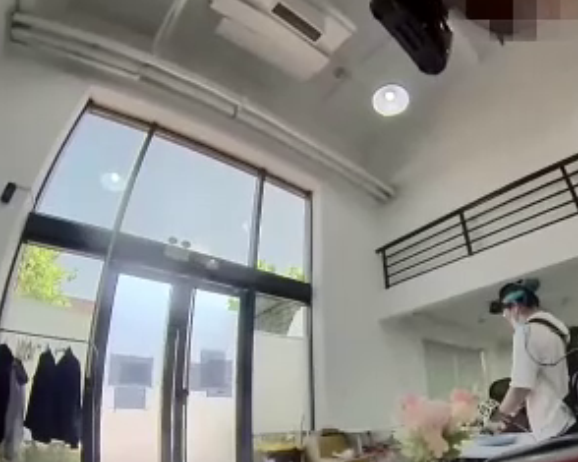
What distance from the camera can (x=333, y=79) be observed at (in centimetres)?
443.0

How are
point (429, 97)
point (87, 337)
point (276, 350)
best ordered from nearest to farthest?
point (87, 337), point (276, 350), point (429, 97)

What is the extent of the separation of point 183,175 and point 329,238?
2059 mm

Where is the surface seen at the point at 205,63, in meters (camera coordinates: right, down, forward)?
(-1.130, -2.270, 3.996)

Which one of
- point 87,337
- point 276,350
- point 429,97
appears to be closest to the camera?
point 87,337

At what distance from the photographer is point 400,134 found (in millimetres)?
5165

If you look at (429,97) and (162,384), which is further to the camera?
(429,97)

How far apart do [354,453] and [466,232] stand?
3.030m

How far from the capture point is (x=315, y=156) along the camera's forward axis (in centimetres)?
449.3

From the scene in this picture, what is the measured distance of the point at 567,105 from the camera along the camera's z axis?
2816 mm

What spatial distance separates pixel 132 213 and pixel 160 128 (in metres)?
1.260

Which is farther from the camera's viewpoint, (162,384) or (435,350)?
(435,350)

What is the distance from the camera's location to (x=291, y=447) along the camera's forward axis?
8.222ft

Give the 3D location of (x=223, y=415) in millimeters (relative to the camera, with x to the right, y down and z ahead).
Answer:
(-738, 1825, 2605)

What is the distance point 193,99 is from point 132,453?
3933 millimetres

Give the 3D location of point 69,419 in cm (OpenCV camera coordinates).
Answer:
(-176.1, 128.4, 173.4)

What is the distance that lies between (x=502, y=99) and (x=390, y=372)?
14.156 feet

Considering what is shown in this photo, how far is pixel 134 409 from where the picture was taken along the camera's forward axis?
2.264 metres

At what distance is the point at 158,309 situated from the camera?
2.868 meters

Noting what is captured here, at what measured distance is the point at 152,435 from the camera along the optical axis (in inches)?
87.07

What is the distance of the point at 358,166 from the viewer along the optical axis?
469.4 cm

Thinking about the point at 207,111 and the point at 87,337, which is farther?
the point at 207,111

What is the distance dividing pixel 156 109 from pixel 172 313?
2.413 metres
